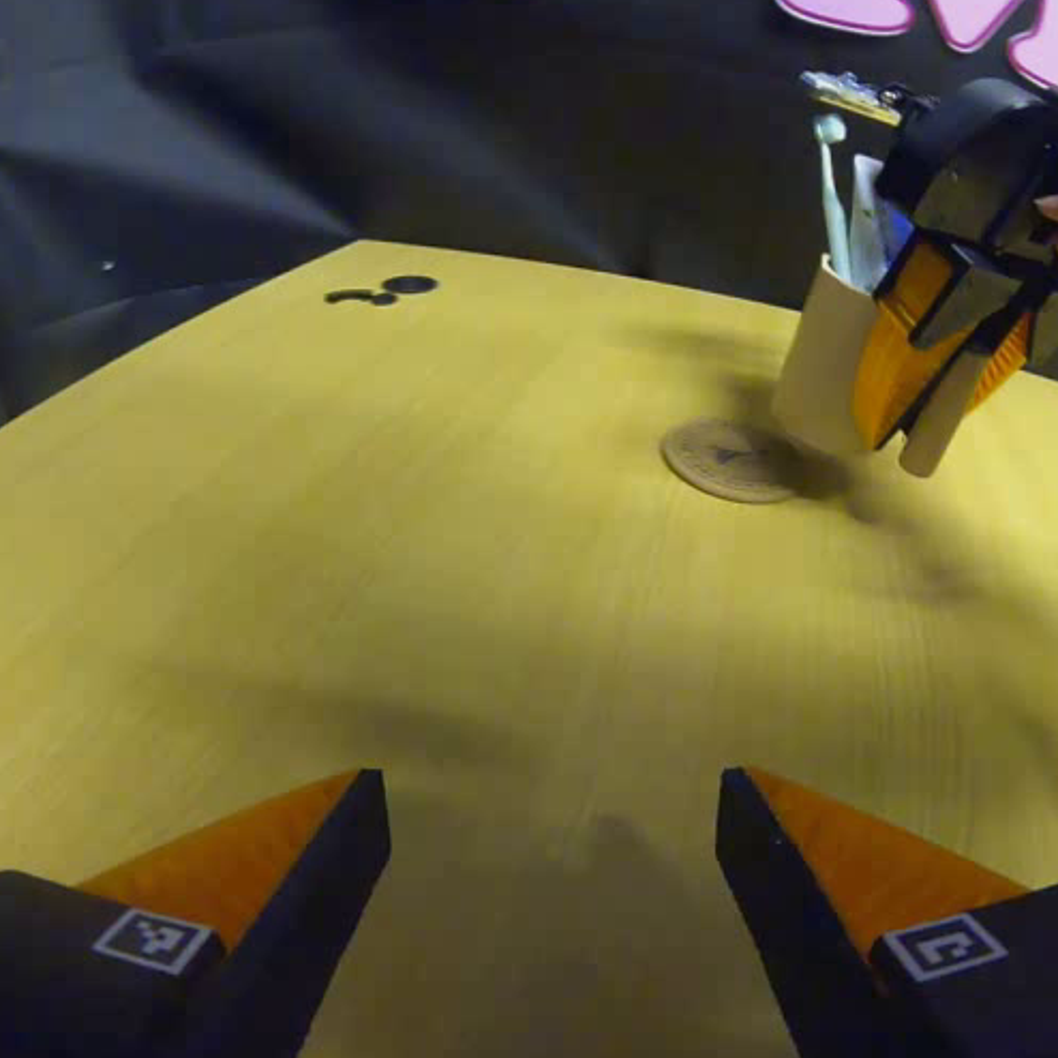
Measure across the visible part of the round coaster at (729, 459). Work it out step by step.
Actual size ≈ 8.2 cm
Edges: (662, 440), (791, 480)
Size in the image = √((791 - 662)² + (480 - 440)²) = 135 px
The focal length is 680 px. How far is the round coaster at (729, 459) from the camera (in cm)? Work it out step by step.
Distance from the camera = focal length · actual size / size in the image = 680 · 8.2 / 135 = 41.3 cm
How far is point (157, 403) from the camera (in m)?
0.390
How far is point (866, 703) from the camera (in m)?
0.247
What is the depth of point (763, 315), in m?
0.627
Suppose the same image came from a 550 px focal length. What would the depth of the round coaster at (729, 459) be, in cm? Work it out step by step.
Distance from the camera = focal length · actual size / size in the image = 550 · 8.2 / 135 = 33.4 cm
